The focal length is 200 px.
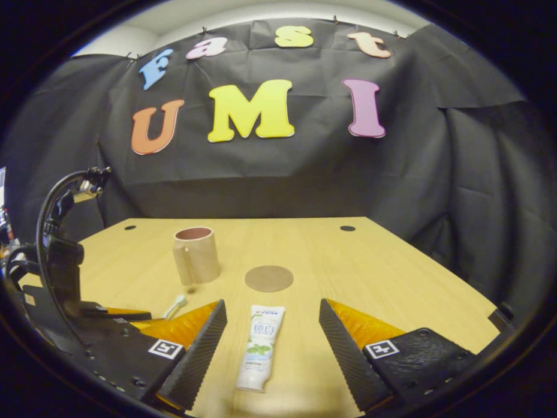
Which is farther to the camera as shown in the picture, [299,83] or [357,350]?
[299,83]

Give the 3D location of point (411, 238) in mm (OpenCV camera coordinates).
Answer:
(560, 134, 661)

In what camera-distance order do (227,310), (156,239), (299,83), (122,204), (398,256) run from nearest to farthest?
(227,310)
(398,256)
(156,239)
(299,83)
(122,204)

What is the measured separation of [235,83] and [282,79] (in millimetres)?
204

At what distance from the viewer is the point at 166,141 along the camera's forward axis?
0.729 meters

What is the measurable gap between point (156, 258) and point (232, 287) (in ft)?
0.758

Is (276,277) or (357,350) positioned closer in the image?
(357,350)

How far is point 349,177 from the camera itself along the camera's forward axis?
677 millimetres

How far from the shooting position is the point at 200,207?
758mm

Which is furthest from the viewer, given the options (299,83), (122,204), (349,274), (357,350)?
(122,204)

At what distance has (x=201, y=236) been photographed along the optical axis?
329mm

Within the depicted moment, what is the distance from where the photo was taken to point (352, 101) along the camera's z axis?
23.17 inches

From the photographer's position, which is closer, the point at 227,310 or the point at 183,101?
the point at 227,310

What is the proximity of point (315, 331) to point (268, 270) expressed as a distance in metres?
0.176

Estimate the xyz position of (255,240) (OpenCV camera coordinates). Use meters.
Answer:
(-0.062, 0.096, 0.516)

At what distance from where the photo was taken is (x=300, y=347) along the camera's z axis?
16.3 centimetres

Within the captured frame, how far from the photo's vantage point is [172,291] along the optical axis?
0.858 feet

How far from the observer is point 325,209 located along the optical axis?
72.4 cm

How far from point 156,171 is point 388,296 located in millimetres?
966

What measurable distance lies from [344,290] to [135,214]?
3.290 feet

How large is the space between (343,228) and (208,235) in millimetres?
453

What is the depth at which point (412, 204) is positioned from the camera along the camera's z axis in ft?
2.082

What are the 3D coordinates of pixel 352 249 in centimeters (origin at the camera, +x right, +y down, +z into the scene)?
(18.0, 11.1, 43.6)
